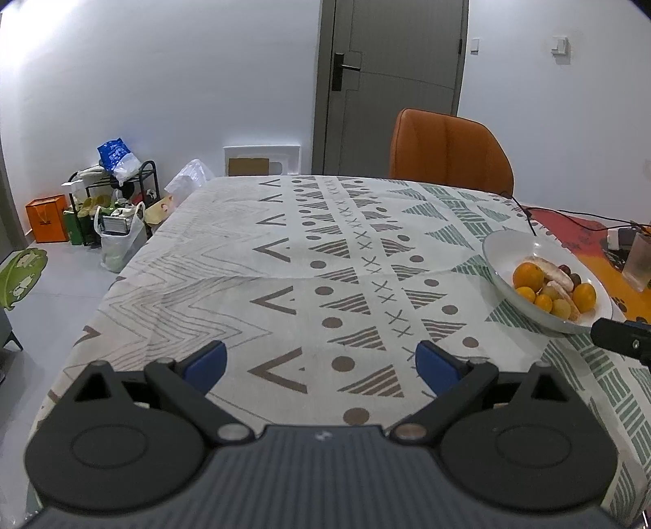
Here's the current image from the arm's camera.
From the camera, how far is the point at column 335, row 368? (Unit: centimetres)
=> 22.9
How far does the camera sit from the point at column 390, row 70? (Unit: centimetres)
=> 144.0
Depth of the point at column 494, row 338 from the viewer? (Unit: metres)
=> 0.260
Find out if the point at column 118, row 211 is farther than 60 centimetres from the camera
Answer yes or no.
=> yes
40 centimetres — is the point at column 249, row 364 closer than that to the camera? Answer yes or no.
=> yes
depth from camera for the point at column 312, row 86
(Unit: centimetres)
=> 147.6
